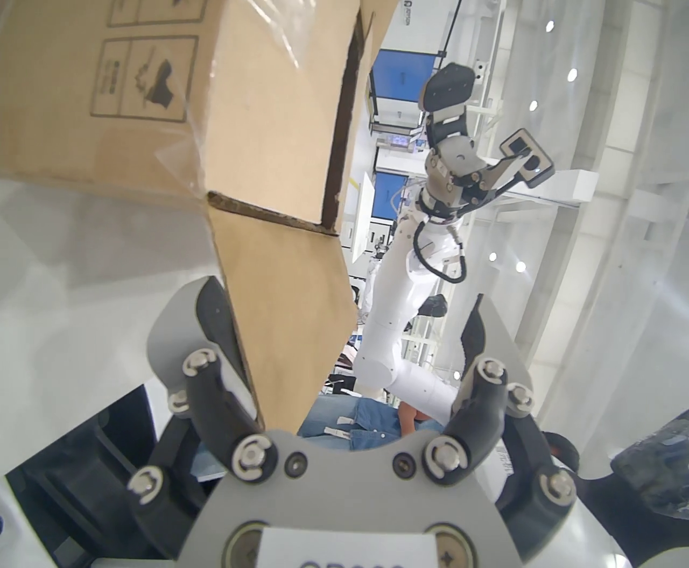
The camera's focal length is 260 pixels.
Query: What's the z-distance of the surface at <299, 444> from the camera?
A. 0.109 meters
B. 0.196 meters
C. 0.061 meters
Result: C.
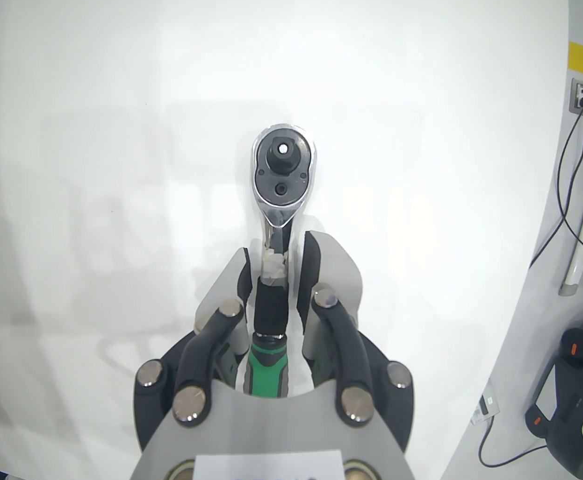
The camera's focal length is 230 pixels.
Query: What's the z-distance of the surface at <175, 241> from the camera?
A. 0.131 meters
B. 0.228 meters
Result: A.
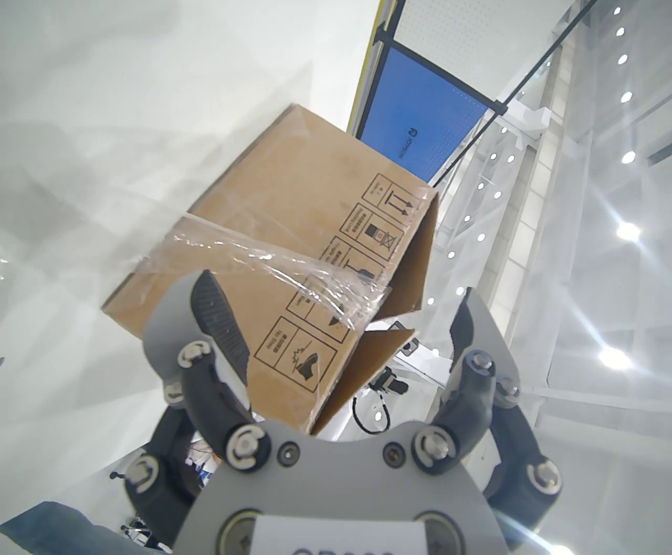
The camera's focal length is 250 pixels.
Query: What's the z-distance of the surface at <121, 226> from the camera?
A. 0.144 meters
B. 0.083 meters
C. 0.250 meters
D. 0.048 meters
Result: A.
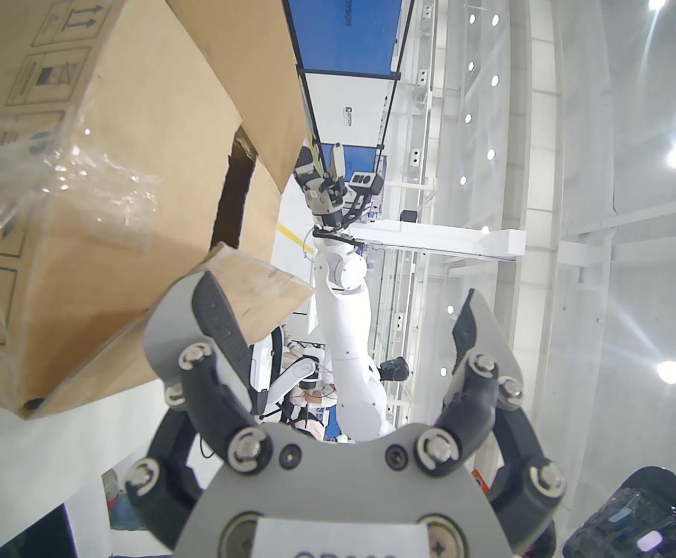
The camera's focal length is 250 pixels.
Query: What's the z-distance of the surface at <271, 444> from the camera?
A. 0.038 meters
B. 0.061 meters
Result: B.
